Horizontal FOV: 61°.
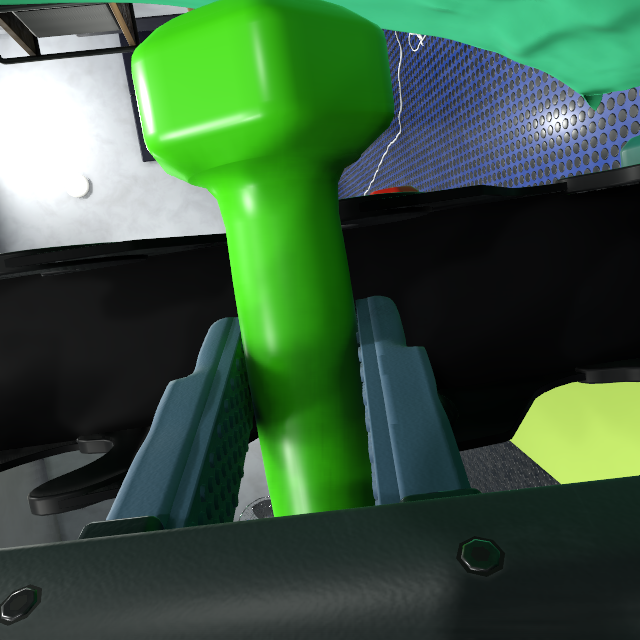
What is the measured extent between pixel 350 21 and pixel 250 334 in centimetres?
7.1

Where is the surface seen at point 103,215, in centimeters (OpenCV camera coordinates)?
(-170.3, -82.2, 428.1)

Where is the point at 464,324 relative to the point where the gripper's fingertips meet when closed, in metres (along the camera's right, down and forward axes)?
(0.068, -0.003, 0.088)

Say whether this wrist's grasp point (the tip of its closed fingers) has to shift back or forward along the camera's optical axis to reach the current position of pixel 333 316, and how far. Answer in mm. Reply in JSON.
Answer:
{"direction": "back", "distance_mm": 25}

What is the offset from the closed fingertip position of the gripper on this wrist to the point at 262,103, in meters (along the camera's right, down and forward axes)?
(-0.007, -0.046, -0.049)

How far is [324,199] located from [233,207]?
0.021 meters

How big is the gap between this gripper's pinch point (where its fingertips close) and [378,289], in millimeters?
94

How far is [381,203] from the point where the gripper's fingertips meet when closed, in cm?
5.0

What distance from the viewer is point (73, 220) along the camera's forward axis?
4.253m

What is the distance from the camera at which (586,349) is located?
24.0cm

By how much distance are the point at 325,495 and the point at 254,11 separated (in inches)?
4.09

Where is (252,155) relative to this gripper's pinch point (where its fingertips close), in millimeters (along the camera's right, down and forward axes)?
(-10, -39, -39)

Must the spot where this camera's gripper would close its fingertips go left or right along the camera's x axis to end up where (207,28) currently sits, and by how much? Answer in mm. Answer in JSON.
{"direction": "left", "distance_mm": 18}

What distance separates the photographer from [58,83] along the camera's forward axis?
13.588ft

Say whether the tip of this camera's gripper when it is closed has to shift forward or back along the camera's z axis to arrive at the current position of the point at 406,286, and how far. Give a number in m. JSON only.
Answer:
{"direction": "forward", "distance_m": 0.087}

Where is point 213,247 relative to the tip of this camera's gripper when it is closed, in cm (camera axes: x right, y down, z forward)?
(-4.3, -3.7, 8.8)

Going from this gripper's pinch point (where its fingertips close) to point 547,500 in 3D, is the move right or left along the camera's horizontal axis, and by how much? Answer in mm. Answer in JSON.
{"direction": "right", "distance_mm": 29}

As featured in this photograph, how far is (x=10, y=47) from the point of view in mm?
4071

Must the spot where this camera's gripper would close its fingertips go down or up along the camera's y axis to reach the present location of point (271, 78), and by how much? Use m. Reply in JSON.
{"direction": "up", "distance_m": 0.050}

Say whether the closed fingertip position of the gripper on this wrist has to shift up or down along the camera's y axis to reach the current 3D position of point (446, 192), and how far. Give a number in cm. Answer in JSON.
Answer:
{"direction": "up", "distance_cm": 4.5}
